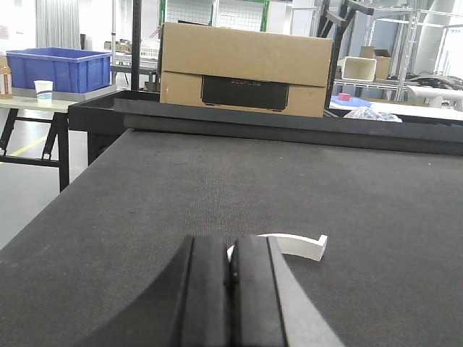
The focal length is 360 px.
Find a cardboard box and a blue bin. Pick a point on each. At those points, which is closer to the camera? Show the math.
Cardboard box: at (221, 68), depth ~ 93.9 cm
Blue bin: at (76, 70), depth ~ 141.2 cm
Compare the depths: 93.9 < 141.2
Closer to the camera: cardboard box
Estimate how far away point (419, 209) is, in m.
0.600
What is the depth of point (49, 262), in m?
0.375
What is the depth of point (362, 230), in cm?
50.8
